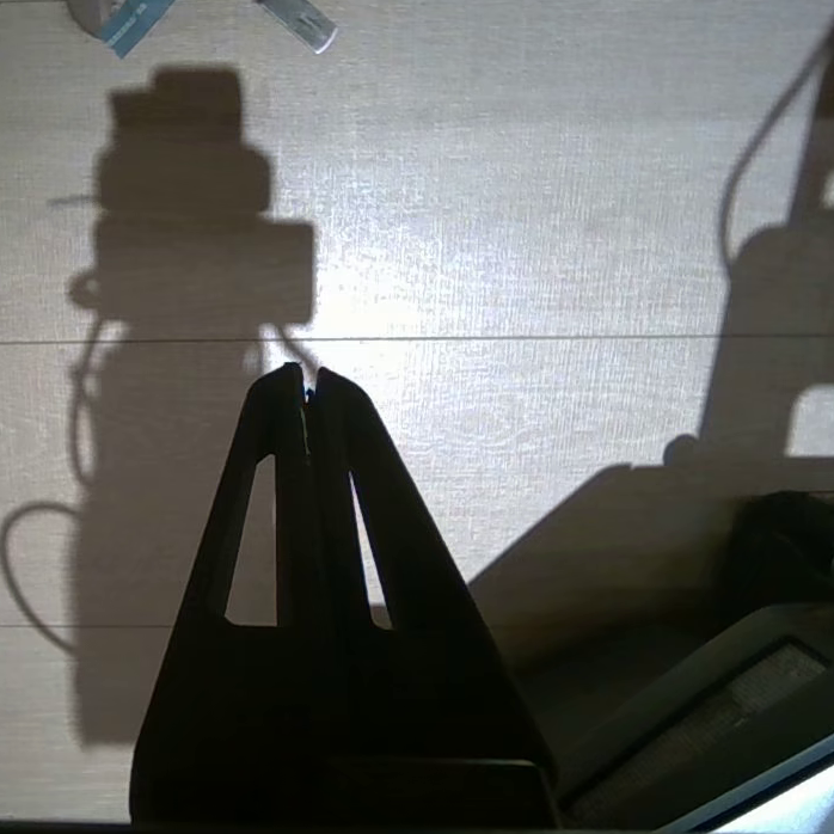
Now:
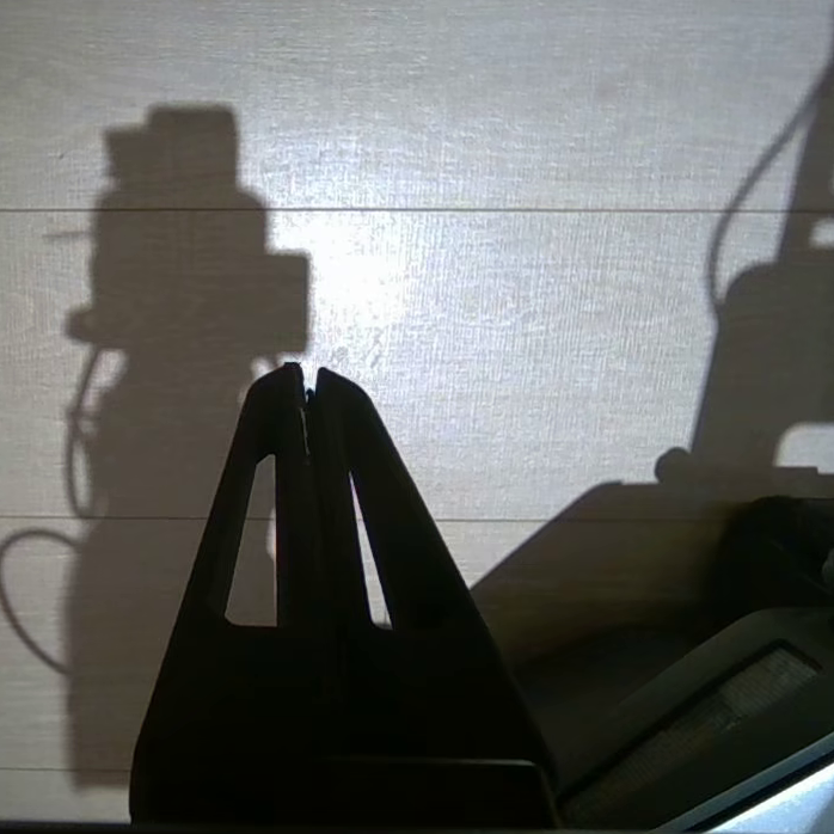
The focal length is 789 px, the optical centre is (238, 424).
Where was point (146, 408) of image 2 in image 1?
[156, 524]
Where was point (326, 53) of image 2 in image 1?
[324, 194]
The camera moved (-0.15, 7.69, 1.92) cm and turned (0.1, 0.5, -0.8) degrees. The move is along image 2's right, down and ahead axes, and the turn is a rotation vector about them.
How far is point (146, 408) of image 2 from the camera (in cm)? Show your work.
Match in image 1: (156, 524)
Lens distortion: small
Without the rotation = (156, 524) rotated by (-0.1, -0.5, 0.8) degrees = (148, 524)
Shift in y = 524 − 408 = 116 px
Pixels from centre = 524 − 424 = 100 px
Depth = (focal length × move down − pixels from centre × move ahead) / shift = (789 × 7.69 − 100 × 1.92) / 116 = (6067.41 − 192) / 116 = 5875.41 / 116 = 50.7 cm
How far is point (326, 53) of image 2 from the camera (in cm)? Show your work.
Match in image 1: (324, 194)
Lens distortion: small
Without the rotation = (324, 194) rotated by (-0.1, -0.5, 0.8) degrees = (320, 197)
Shift in y = 197 − 53 = 144 px
Pixels from centre = 197 − 424 = -227 px
Depth = (focal length × move down − pixels from centre × move ahead) / shift = (789 × 7.69 − (-227) × 1.92) / 144 = (6067.41 − (-435.84)) / 144 = 6503.25 / 144 = 45.2 cm
